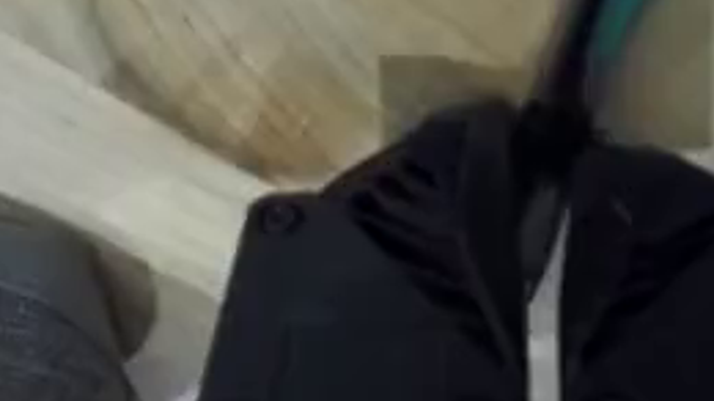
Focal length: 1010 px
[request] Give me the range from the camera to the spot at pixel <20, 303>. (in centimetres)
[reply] Close to 21.7 cm.
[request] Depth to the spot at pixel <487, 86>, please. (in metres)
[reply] I'd say 0.201 m.
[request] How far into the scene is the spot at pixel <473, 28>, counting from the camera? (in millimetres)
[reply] 195 mm or so.
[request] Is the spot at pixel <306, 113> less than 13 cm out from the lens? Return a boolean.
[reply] false
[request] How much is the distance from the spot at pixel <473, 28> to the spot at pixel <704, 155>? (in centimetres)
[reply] Roughly 5.6 cm.
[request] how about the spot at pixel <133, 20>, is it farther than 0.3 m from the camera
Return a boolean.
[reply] false
